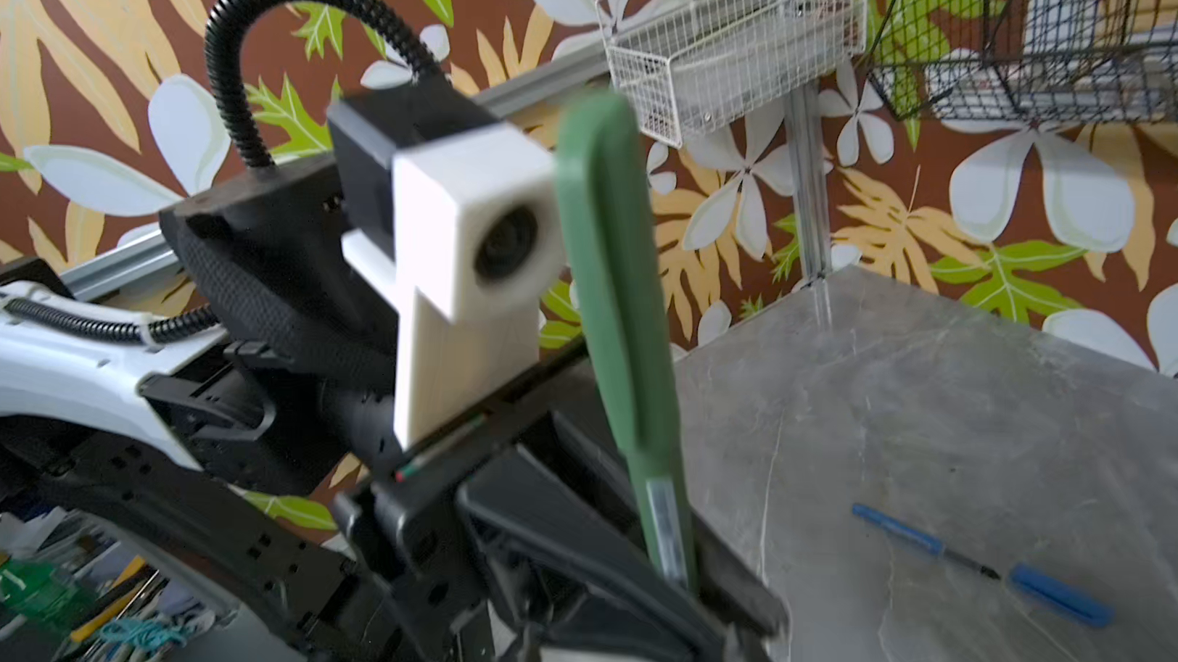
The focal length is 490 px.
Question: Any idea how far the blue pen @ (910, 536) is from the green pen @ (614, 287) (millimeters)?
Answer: ~469 millimeters.

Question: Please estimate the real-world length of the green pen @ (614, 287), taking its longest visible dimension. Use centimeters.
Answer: ~9.5 centimeters.

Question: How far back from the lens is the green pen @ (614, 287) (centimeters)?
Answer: ~7.5 centimeters.

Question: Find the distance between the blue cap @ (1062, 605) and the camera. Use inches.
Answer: ~14.3 inches.

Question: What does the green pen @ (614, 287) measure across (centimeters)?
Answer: ~1.4 centimeters.

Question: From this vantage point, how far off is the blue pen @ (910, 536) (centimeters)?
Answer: ~43.9 centimeters.

